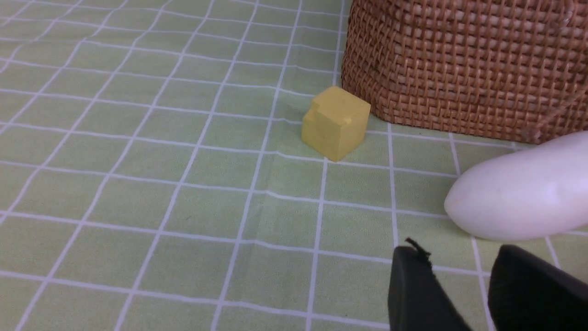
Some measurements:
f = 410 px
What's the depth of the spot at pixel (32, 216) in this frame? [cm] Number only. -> 25.0
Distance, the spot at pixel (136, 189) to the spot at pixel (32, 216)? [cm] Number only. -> 6.0
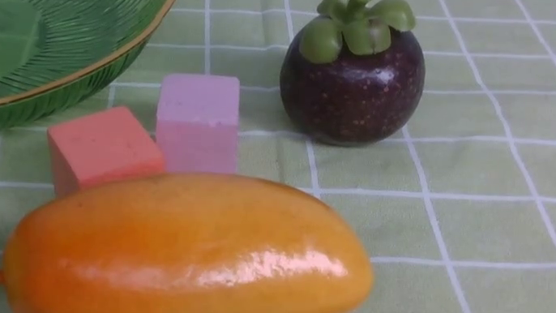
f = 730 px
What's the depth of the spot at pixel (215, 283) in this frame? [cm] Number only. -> 21.8
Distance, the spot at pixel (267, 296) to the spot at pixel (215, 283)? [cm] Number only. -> 1.7
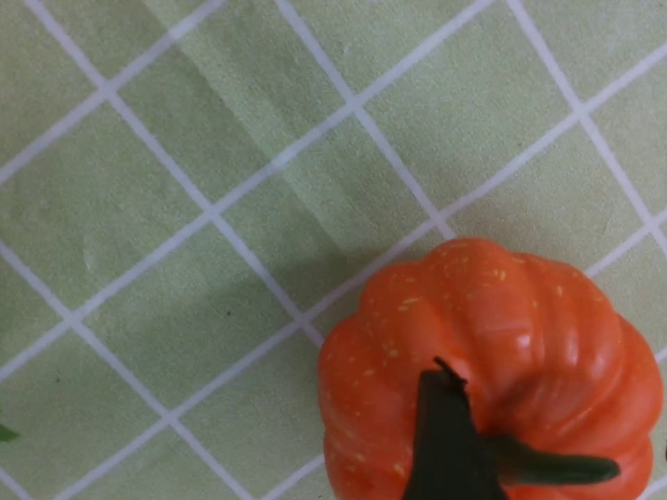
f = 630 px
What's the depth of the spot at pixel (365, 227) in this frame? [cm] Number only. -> 17.7
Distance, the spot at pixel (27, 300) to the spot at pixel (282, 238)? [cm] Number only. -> 7.1
